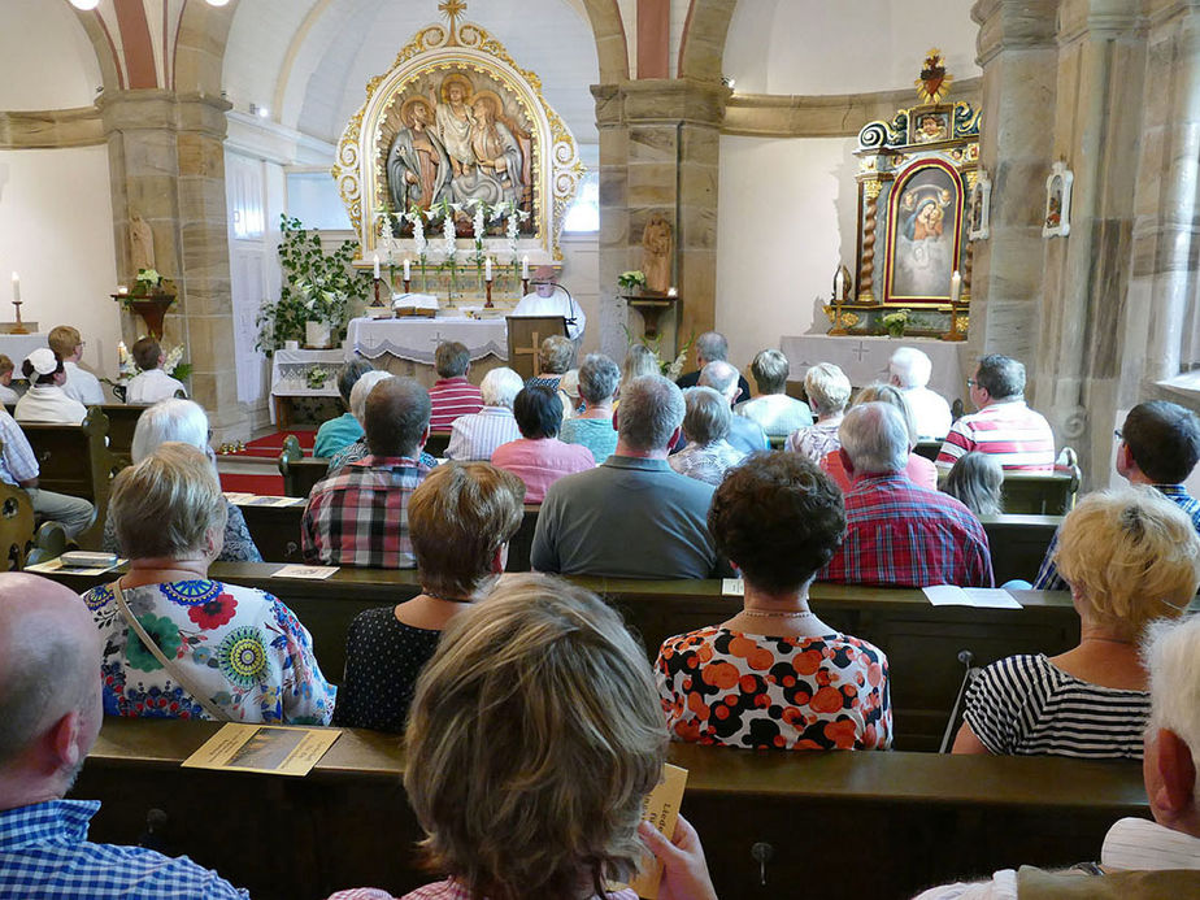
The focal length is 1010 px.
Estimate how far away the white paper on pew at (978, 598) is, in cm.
291.8
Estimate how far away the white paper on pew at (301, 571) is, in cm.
314.6
